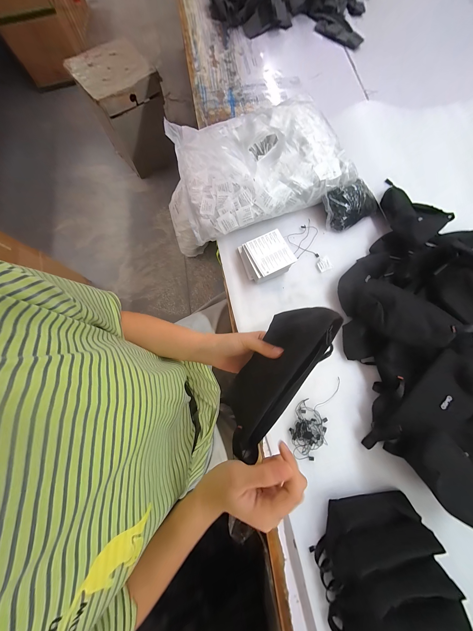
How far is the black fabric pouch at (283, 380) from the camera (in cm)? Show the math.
Edges: (333, 310), (233, 455)
Real size ~ 22.3 cm
Size in pixels = sqrt((333 - 233)**2 + (455 - 310)**2) = 176 px
Focal length ~ 200 px
Depth = focal length * real size / size in pixels = 200 * 22.3 / 176 = 25.3 cm
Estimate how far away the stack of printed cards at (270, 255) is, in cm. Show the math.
Edges: (244, 267), (289, 246)
Real size ~ 12.6 cm
Size in pixels = sqrt((289 - 244)**2 + (267 - 246)**2) = 50 px
Depth = focal length * real size / size in pixels = 200 * 12.6 / 50 = 50.4 cm
